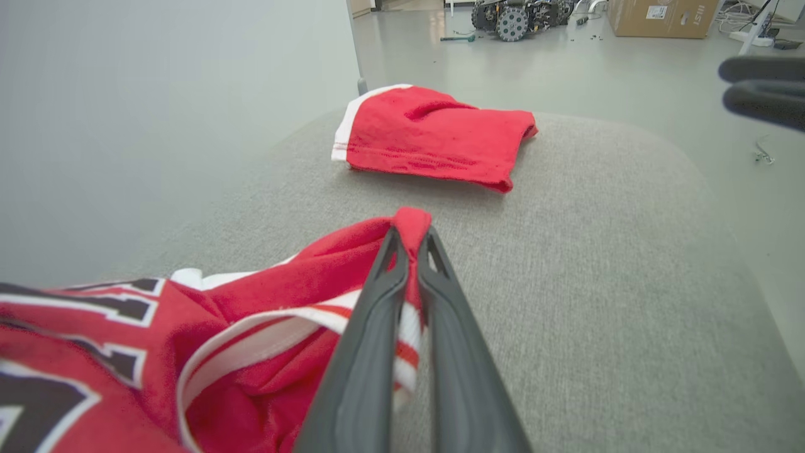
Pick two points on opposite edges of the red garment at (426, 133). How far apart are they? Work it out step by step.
Real span ≈ 15.2 cm
Endpoints: (342, 120), (518, 149)
Span in the image = √((518 − 342)² + (149 − 120)²) = 178 px
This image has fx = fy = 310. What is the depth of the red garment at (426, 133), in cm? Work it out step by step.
Distance = focal length × real span ÷ span in the image = 310 × 15.2 ÷ 178 = 26.5 cm
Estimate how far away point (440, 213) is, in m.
0.240
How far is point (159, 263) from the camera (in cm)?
23.7
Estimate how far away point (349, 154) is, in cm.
26.9
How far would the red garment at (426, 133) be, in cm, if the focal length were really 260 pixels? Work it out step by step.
Distance = focal length × real span ÷ span in the image = 260 × 15.2 ÷ 178 = 22.2 cm
